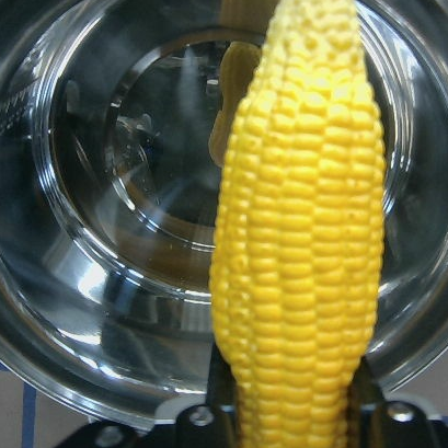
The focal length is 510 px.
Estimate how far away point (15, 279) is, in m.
0.23
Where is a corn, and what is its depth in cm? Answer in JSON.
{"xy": [299, 226], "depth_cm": 12.1}
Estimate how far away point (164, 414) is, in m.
0.12
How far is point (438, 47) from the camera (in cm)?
18.9
